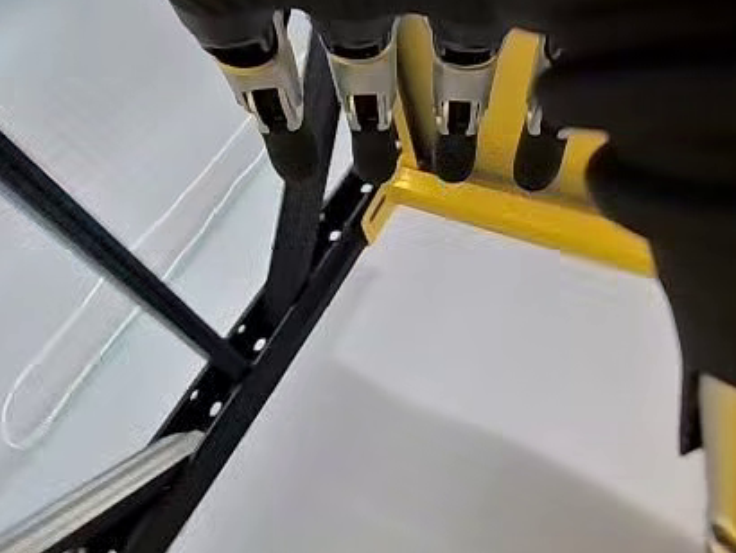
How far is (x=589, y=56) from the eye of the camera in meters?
0.06

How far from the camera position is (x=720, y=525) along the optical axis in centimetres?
8.0

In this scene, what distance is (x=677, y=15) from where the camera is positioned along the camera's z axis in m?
0.05

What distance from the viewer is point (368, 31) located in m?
0.13

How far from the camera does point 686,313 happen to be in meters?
0.06

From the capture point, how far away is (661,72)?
5.0 cm

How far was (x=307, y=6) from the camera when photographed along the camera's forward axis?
0.09 meters

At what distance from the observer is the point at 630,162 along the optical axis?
0.06 meters
